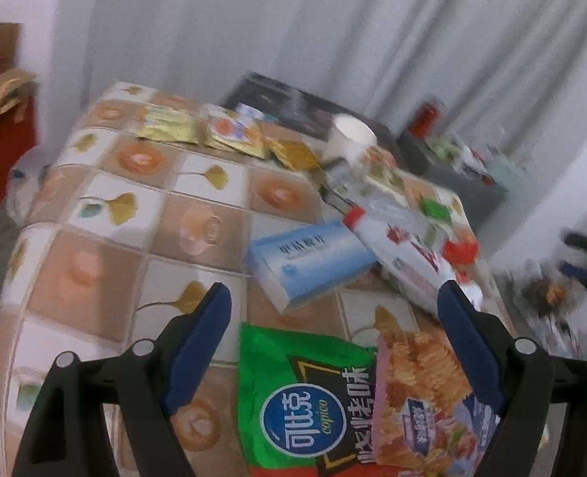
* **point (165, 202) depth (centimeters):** 32.8
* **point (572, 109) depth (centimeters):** 91.4
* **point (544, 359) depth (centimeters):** 5.9
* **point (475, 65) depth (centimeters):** 101.4
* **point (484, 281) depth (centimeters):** 45.7
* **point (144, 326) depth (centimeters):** 22.4
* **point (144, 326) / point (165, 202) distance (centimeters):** 15.4
